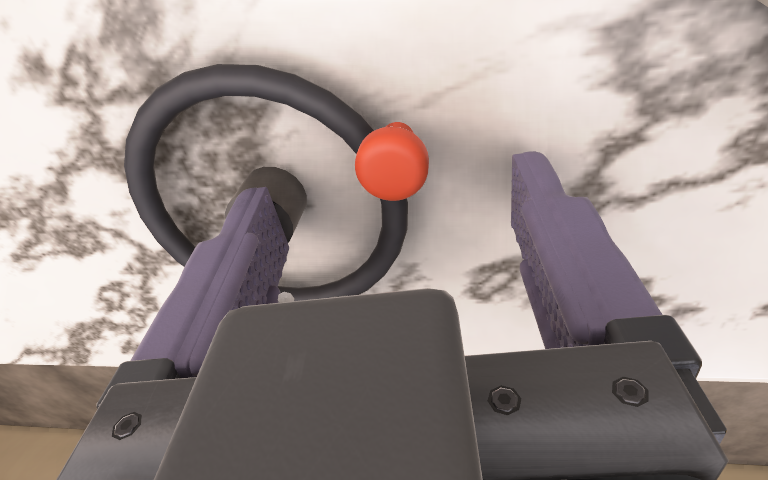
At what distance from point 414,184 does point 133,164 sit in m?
0.11

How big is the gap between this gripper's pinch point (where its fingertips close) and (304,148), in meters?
0.04

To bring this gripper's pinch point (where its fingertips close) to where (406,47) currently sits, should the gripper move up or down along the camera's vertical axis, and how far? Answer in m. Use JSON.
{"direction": "up", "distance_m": 0.048}

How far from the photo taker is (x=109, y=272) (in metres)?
0.23

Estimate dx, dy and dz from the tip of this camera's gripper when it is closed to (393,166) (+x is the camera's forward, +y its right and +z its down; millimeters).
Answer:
(-30, 0, -8)

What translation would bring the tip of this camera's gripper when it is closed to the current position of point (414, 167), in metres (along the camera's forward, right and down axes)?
(-0.031, 0.006, -0.008)

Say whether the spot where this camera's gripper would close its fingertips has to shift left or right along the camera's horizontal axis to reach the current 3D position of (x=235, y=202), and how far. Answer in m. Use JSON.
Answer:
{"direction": "left", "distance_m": 0.052}

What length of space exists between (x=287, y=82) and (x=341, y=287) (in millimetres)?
88

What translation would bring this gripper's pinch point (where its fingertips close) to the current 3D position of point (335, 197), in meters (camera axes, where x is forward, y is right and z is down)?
(0.022, -0.022, -0.005)

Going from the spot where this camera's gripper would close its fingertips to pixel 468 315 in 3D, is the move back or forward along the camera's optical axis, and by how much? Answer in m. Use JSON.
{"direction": "forward", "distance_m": 0.055}

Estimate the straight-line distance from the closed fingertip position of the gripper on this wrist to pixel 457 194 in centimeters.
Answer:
3.0

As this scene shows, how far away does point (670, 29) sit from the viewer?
0.421 ft

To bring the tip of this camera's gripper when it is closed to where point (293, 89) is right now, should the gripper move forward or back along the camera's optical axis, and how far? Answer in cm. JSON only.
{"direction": "back", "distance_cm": 2.0}

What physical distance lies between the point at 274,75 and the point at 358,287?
9.0 centimetres

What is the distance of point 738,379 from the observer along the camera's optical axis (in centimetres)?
22.0

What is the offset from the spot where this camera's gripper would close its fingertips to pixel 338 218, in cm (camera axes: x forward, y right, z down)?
(2.8, -2.2, 0.4)

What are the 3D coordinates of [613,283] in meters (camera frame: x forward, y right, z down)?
(0.093, 0.048, 0.009)

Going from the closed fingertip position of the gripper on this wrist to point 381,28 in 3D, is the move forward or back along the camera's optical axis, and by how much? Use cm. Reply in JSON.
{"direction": "back", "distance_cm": 2.0}

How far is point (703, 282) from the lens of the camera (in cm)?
18.4

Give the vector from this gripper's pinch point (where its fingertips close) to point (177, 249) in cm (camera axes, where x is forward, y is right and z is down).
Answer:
(3.0, -9.0, 1.7)
